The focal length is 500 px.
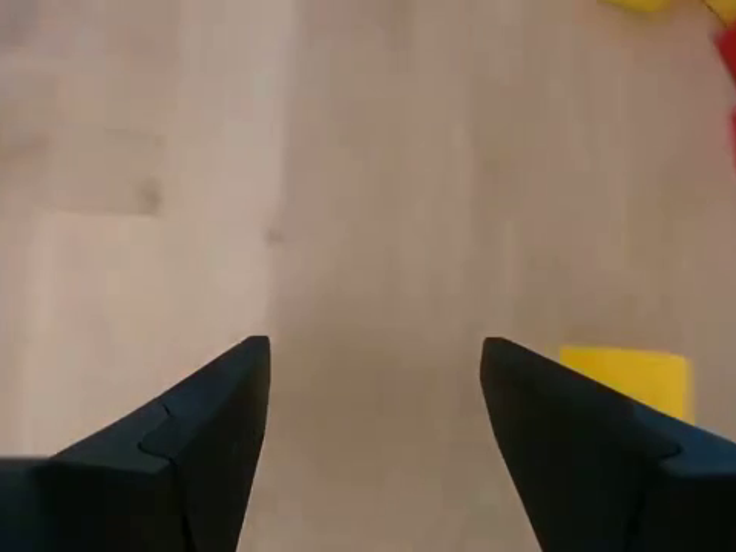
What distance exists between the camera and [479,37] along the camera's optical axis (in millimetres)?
206

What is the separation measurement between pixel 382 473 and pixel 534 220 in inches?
4.43

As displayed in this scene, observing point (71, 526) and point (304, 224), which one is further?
point (304, 224)

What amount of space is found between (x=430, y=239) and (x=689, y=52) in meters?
0.14

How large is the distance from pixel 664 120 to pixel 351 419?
0.17 meters

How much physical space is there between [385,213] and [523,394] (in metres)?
0.12

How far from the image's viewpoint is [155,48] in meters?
0.19

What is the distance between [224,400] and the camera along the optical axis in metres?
0.07

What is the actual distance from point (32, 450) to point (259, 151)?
139 millimetres

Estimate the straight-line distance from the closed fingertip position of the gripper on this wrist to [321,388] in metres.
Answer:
0.08

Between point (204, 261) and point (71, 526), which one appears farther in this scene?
point (204, 261)

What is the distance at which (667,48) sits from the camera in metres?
0.21

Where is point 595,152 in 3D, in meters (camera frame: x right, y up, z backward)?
(0.090, 0.049, -0.205)

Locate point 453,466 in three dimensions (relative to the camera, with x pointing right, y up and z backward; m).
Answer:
(0.031, -0.070, -0.184)

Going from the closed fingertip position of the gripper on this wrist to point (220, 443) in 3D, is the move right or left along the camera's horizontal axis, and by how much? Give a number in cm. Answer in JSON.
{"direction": "left", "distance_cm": 2.4}

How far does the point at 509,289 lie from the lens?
195 mm

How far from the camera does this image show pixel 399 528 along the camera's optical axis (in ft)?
0.59

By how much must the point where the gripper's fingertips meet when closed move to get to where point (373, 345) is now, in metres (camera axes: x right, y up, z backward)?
(0.000, -0.006, -0.077)

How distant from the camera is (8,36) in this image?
18.7 centimetres

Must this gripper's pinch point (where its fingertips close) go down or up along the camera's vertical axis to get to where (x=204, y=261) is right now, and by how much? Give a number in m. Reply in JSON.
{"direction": "up", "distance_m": 0.026}

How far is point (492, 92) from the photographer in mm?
204

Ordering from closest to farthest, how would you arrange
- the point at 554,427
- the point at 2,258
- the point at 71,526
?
the point at 71,526 < the point at 554,427 < the point at 2,258

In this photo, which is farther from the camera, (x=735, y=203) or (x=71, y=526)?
(x=735, y=203)

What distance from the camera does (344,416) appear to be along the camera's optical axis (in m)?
0.18

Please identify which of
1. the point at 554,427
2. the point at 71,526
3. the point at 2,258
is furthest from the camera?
the point at 2,258

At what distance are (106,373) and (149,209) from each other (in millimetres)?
63

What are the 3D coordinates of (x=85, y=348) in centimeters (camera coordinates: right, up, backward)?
(-10.5, -2.7, -17.6)
